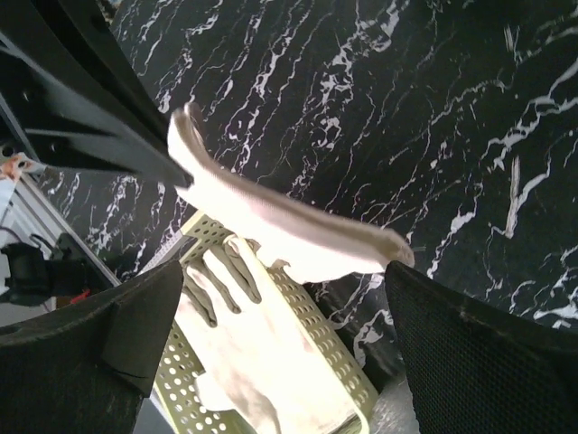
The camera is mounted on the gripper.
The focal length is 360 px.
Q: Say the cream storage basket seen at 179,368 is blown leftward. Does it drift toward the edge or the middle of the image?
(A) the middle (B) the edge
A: B
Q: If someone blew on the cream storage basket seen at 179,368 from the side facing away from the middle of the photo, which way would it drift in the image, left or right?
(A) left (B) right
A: B
